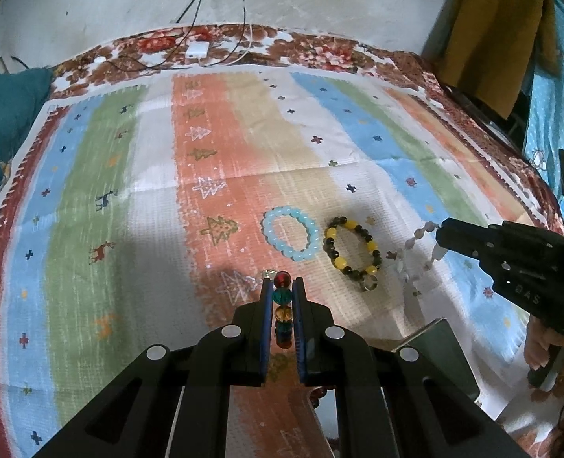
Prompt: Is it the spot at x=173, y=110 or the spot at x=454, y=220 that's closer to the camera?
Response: Between the spot at x=173, y=110 and the spot at x=454, y=220, the one that comes first in depth is the spot at x=454, y=220.

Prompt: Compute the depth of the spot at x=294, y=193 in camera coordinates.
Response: The spot at x=294, y=193 sits 31.7 cm from the camera.

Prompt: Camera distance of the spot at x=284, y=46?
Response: Relative to the camera, the spot at x=284, y=46 sits at a depth of 67.9 cm.

